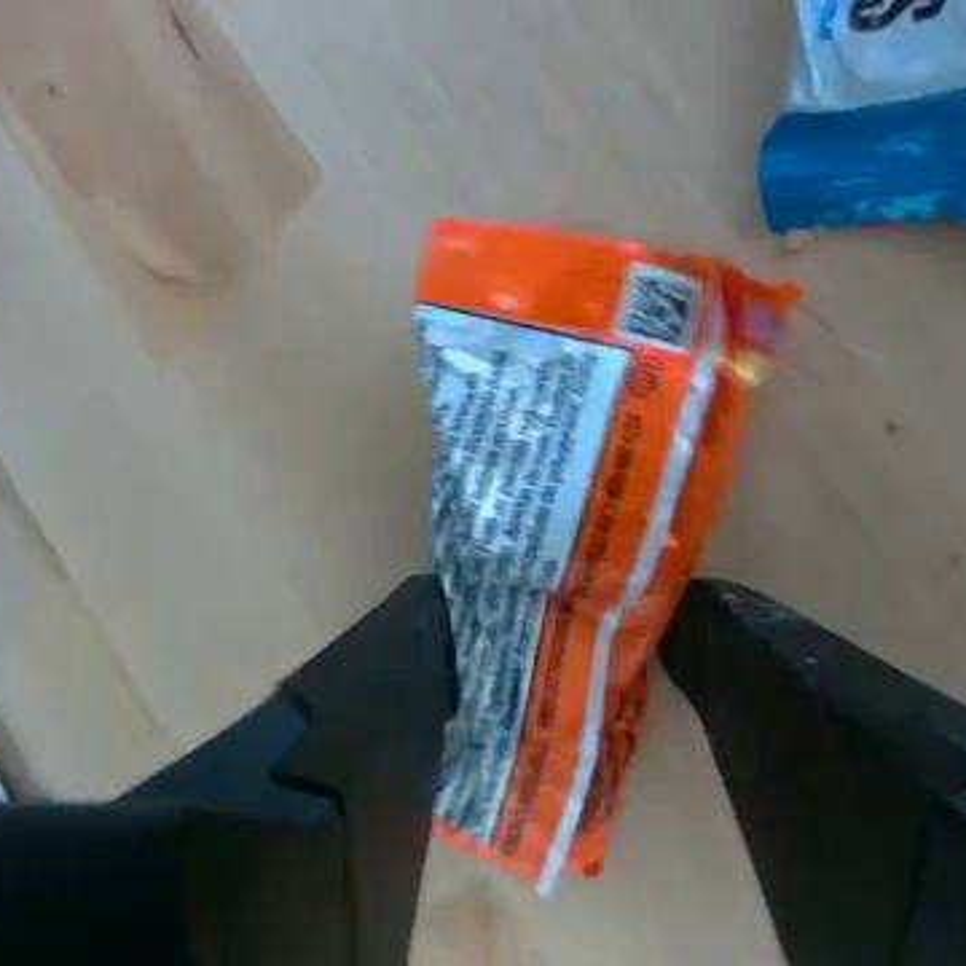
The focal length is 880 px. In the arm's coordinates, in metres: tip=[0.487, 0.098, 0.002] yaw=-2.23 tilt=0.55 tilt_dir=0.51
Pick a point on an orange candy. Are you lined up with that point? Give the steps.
Orange candy: at (559, 766)
Spot straight below the gripper: (595, 625)
Gap right in the picture ≈ 0.002 m
Gap up in the picture ≈ -0.012 m
Picture right, in the arm's axes = (cos(yaw), sin(yaw)) = (cos(-2.23), sin(-2.23)) = (-0.612, -0.790)
Picture up, in the arm's axes = (-sin(yaw), cos(yaw)) = (0.790, -0.612)
Move = gap right * picture right + gap up * picture up = 0.002 * (-0.612, -0.790) + (-0.012) * (0.790, -0.612) = (-0.011, 0.006) m
New position = tip + move = (0.487, 0.098) + (-0.011, 0.006) = (0.476, 0.104) m
Distance to move = sqrt((-0.011)^2 + 0.006^2) = 0.013 m
Lined up (within 0.02 m)? 0.013 < 0.02, so yes
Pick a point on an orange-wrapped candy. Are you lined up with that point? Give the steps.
Orange-wrapped candy: at (567, 457)
Spot straight below the gripper: (595, 625)
Gap right in the picture ≈ 0.004 m
Gap up in the picture ≈ 0.023 m
Picture right, in the arm's axes = (cos(yaw), sin(yaw)) = (cos(-2.23), sin(-2.23)) = (-0.612, -0.790)
Picture up, in the arm's axes = (-sin(yaw), cos(yaw)) = (0.790, -0.612)
Move = gap right * picture right + gap up * picture up = 0.004 * (-0.612, -0.790) + 0.023 * (0.790, -0.612) = (0.016, -0.017) m
New position = tip + move = (0.487, 0.098) + (0.016, -0.017) = (0.503, 0.081) m
Distance to move = sqrt(0.016^2 + (-0.017)^2) = 0.023 m
Lined up (within 0.02 m)? 0.023 >= 0.02, so no
